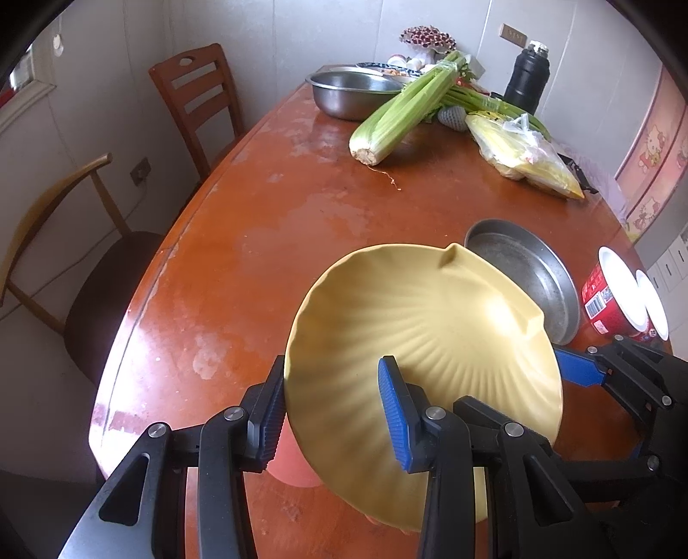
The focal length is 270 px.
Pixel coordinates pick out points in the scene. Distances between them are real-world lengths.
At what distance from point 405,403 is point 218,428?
63 millimetres

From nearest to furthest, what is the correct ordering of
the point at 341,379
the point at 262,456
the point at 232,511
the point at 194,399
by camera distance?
the point at 232,511, the point at 262,456, the point at 341,379, the point at 194,399

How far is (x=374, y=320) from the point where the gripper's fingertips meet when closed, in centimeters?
2.8

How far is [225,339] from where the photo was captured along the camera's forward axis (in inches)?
6.48

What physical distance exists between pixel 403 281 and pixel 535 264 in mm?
190

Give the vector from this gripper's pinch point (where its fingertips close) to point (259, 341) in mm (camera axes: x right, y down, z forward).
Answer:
(-52, -4, 35)

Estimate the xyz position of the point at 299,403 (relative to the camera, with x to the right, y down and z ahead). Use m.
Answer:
(-0.016, 0.044, 0.100)

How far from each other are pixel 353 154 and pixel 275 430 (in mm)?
285

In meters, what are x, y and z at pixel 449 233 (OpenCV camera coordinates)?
(0.105, -0.058, 0.233)

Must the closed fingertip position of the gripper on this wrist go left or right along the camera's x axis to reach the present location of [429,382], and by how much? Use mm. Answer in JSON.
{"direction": "right", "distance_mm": 46}

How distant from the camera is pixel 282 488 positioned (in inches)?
4.66

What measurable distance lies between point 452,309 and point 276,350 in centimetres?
11.0

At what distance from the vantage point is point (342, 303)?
0.129 meters

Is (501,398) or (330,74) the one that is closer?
(501,398)

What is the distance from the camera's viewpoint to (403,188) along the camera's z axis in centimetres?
26.4

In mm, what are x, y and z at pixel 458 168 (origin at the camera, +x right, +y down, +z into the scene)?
(162, -171, 306)

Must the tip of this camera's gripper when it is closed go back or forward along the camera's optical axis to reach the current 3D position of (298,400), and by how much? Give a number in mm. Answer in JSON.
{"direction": "back", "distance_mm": 30}

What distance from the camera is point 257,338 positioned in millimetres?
167

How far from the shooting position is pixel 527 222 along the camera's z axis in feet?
0.862

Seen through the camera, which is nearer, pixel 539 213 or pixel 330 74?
pixel 539 213

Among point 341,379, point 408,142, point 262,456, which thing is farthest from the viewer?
point 408,142

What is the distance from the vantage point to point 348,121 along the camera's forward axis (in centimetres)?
36.0

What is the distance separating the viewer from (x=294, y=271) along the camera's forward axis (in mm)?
197

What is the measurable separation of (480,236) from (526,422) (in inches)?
6.84

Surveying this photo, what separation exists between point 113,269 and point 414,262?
2.481 feet

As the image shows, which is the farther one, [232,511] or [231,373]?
[231,373]

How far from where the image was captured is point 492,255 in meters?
0.220
